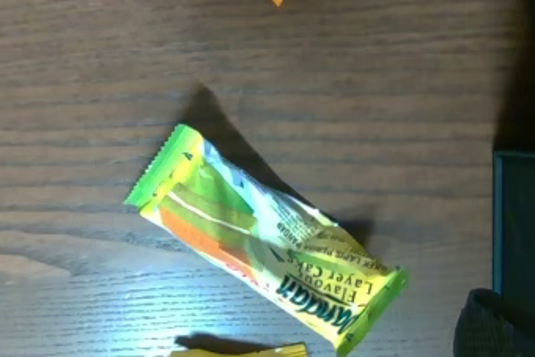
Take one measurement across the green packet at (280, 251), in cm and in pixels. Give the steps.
Actual span ≈ 11.6 cm
Edges: (154, 161), (375, 319)
Span in the image = sqrt((375 - 154)^2 + (319 - 161)^2) = 272 px
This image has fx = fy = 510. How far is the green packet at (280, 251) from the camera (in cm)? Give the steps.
Depth = focal length * actual span / span in the image = 510 * 11.6 / 272 = 21.8 cm
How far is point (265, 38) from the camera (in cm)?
24.3
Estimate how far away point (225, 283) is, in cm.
24.8
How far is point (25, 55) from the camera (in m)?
0.251
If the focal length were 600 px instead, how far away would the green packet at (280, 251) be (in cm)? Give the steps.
Depth = focal length * actual span / span in the image = 600 * 11.6 / 272 = 25.6 cm
